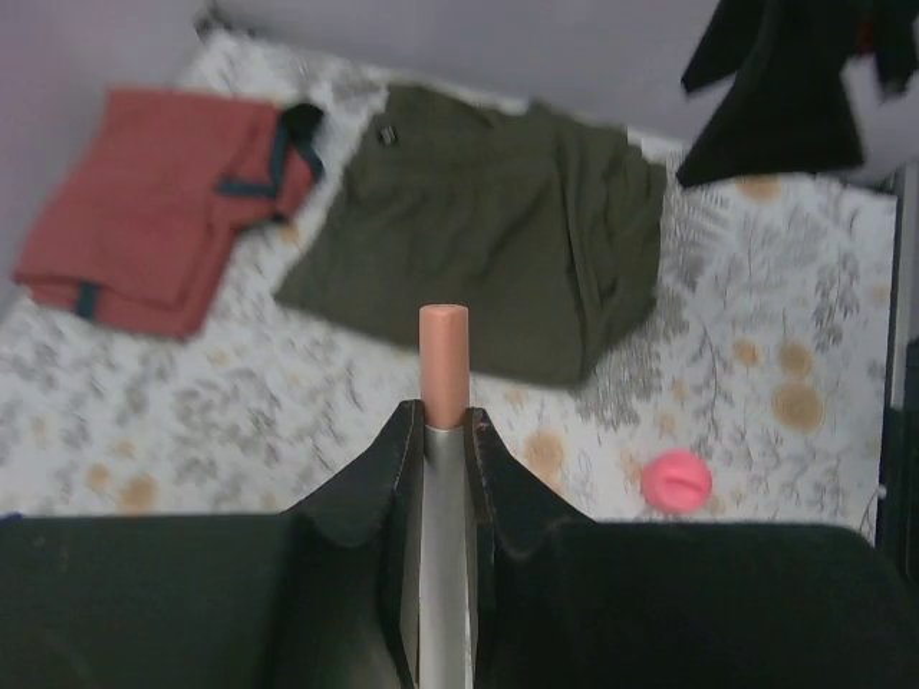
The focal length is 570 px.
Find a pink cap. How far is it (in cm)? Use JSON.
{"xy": [677, 483], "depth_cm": 38.8}
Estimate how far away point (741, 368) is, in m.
0.451
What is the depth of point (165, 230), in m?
0.483
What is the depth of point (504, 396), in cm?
44.6
